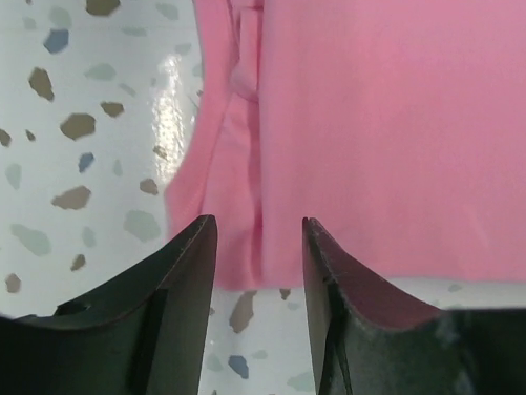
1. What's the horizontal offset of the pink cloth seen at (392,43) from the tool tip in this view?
Right by 2.7 inches
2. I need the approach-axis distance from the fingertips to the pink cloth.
4.5 inches
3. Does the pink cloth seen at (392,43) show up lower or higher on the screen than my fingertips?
Higher
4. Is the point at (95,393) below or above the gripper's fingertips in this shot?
Below
